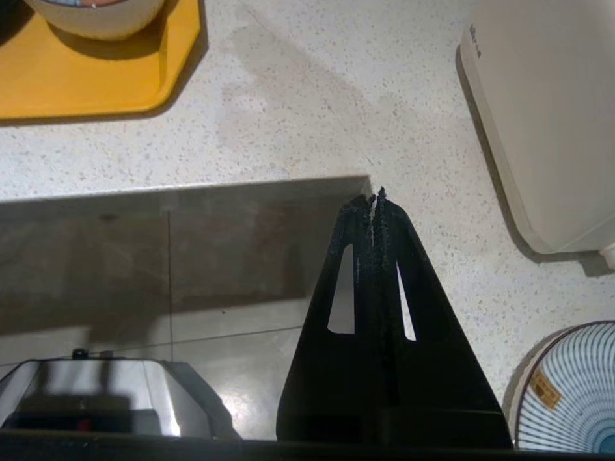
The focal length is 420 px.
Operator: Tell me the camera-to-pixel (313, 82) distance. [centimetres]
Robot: Maybe 36.0 centimeters.
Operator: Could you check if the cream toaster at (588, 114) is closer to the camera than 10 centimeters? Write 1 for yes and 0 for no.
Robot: 0
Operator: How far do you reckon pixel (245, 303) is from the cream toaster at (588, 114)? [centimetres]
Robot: About 109.9 centimeters.
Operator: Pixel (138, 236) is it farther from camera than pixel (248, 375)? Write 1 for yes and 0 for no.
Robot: 1
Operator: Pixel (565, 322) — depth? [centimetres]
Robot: The camera is 30.9 centimeters from pixel (565, 322).
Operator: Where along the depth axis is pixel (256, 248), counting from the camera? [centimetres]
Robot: The camera is 132.4 centimeters from pixel (256, 248).
